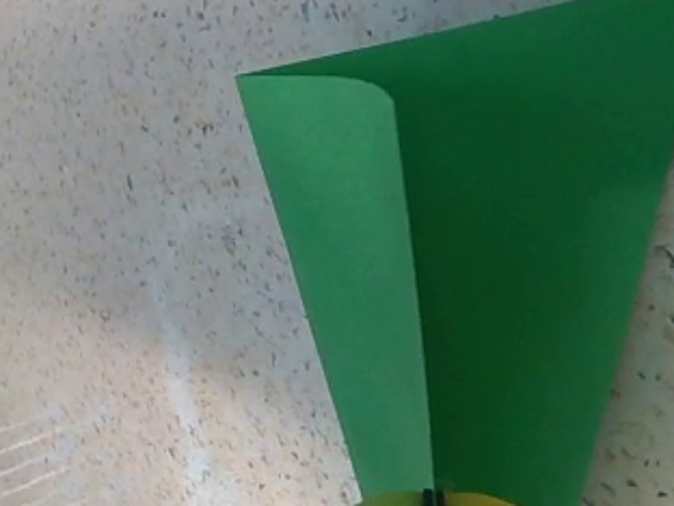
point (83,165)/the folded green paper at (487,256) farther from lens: Point (83,165).
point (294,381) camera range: 24.1 cm.
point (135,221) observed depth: 30.2 cm.
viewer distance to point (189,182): 26.1 cm.
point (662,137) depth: 12.3 cm.
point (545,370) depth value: 13.1 cm.
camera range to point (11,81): 36.8 cm.
